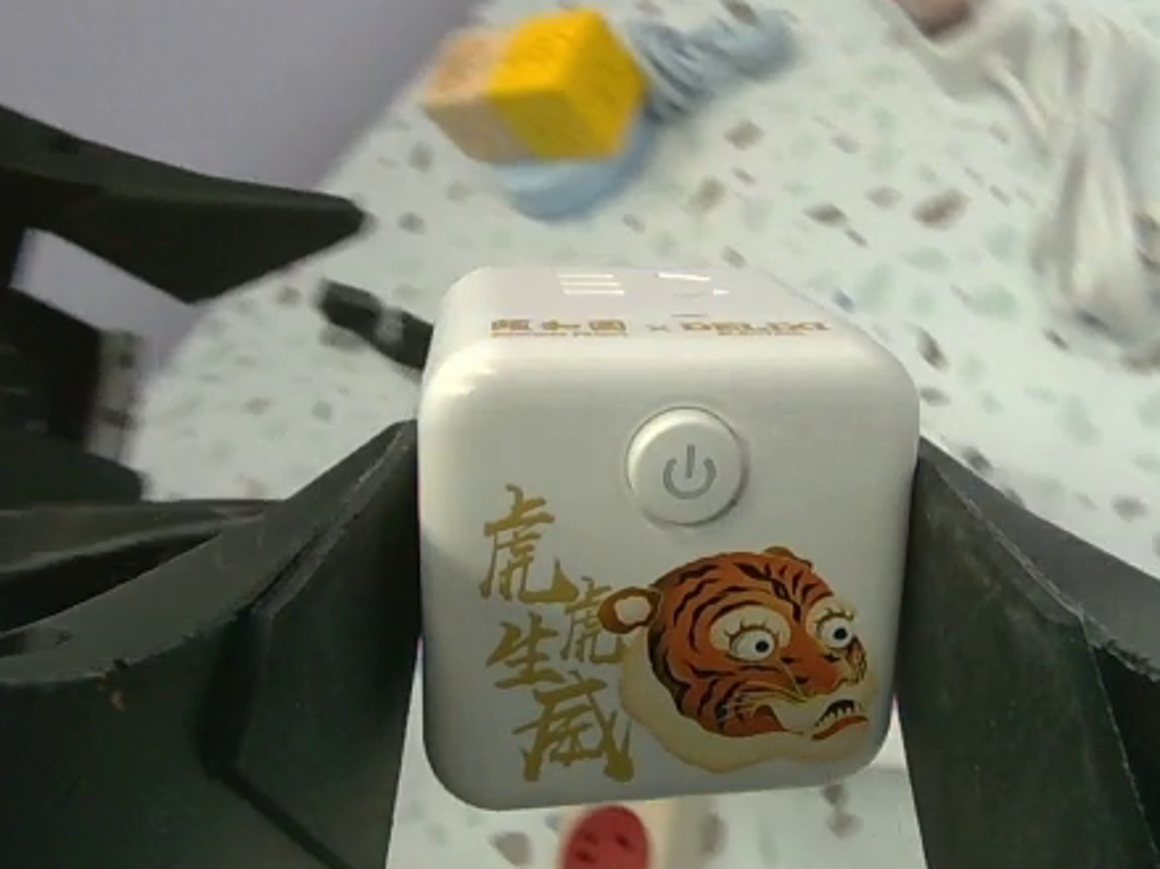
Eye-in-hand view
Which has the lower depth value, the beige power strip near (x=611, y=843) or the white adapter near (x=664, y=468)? The white adapter
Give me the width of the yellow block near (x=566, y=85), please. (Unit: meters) 0.079 meters
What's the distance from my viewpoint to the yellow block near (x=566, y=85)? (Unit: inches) 21.6 inches
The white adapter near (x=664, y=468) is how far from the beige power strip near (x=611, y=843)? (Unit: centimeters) 29.9 centimeters
